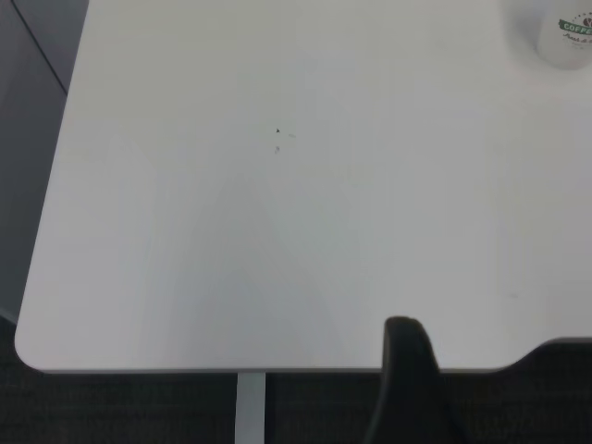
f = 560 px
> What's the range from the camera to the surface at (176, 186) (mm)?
540 mm
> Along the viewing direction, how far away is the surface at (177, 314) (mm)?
485 mm
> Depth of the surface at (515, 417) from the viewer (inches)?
49 in
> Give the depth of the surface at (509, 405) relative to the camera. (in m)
1.27 m
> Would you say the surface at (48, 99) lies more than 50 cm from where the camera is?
Yes
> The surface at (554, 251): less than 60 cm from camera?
Yes
